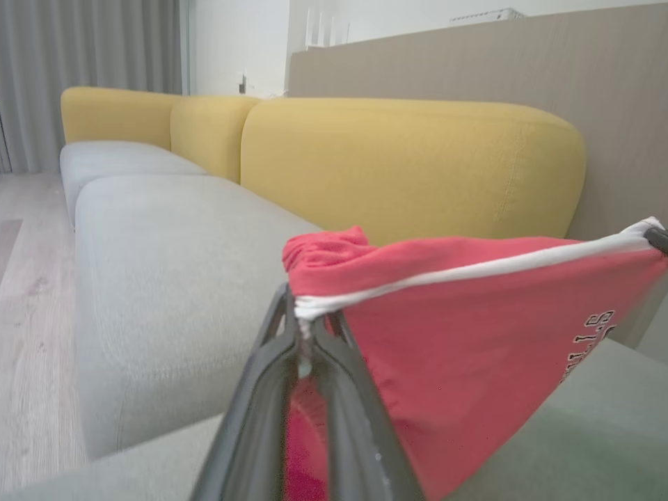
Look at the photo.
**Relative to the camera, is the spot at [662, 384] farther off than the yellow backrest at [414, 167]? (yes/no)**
no

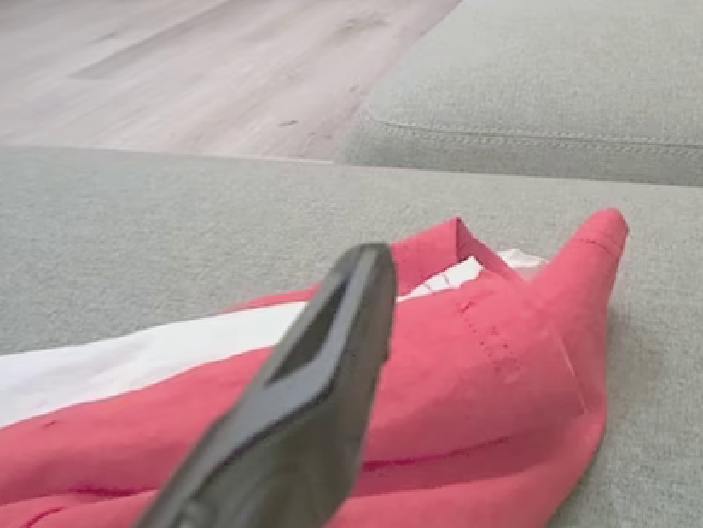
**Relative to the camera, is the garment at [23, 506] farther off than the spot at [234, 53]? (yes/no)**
no

